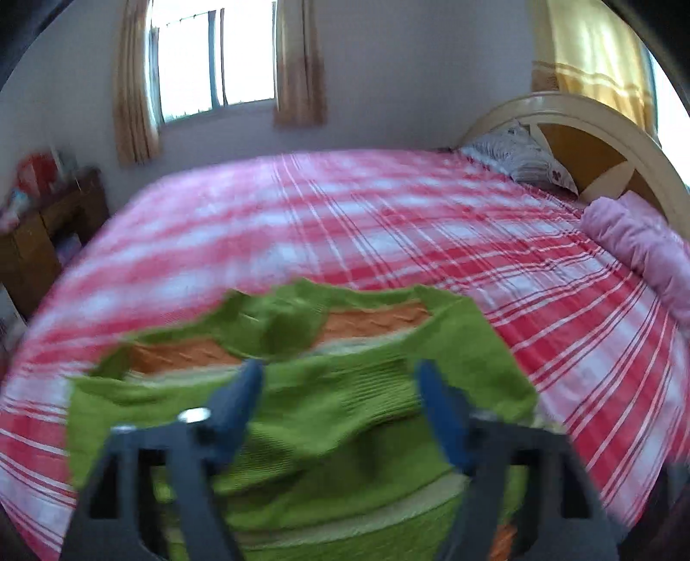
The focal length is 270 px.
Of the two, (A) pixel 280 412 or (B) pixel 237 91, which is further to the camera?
(B) pixel 237 91

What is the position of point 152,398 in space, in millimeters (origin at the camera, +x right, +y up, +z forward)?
(-174, -99, 189)

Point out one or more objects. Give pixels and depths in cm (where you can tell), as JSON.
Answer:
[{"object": "patterned pillow", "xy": [522, 156], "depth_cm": 83.6}, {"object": "window", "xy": [211, 56]}, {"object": "rolled pink blanket", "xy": [638, 242]}, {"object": "wooden cabinet", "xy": [39, 233]}, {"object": "curved headboard", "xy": [604, 125]}]

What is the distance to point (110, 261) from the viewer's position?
40.6 cm

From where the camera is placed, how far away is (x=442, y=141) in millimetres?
1843

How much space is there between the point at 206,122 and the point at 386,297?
1999 millimetres

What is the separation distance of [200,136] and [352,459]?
84.06 inches

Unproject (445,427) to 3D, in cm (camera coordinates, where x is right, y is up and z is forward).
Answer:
(3.9, -4.8, 8.0)

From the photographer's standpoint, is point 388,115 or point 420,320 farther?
point 388,115

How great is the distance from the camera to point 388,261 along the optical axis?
1.219ft

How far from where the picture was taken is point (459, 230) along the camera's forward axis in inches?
17.95

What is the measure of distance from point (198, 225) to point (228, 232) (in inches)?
4.33

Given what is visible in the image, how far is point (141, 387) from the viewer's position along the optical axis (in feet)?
0.637

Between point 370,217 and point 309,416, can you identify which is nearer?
point 309,416

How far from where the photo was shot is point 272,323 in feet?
0.876

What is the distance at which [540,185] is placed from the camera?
2.588ft

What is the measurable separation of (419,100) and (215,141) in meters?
1.655

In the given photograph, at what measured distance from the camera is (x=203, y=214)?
1.849 feet
